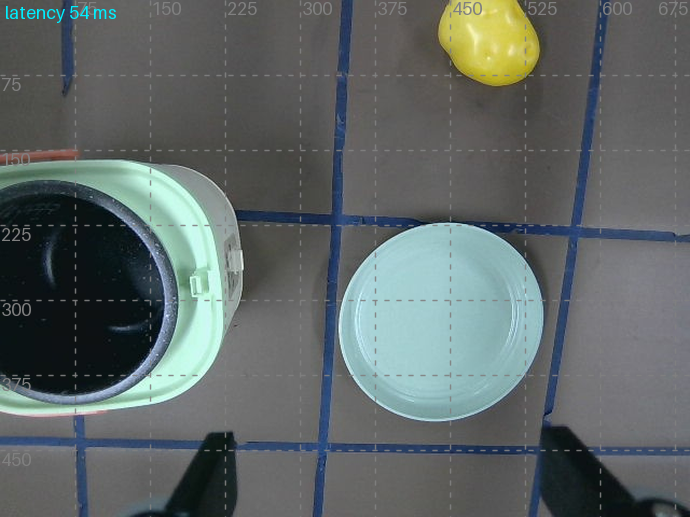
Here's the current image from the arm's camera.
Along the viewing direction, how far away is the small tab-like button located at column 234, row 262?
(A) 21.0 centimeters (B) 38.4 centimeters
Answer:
(B) 38.4 centimeters
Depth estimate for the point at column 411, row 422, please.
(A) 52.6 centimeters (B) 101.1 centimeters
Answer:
(A) 52.6 centimeters
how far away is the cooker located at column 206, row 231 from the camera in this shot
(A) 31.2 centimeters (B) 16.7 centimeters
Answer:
(A) 31.2 centimeters
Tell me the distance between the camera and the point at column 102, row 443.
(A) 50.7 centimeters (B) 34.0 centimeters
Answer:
(A) 50.7 centimeters
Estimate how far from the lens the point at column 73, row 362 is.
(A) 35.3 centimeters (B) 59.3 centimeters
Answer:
(A) 35.3 centimeters
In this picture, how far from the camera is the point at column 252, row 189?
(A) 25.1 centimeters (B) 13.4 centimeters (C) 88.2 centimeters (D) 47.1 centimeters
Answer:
(D) 47.1 centimeters
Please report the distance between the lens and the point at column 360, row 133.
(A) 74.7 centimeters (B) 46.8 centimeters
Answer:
(B) 46.8 centimeters
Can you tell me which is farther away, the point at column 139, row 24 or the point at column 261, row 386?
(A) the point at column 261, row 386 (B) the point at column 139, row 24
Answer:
(A) the point at column 261, row 386
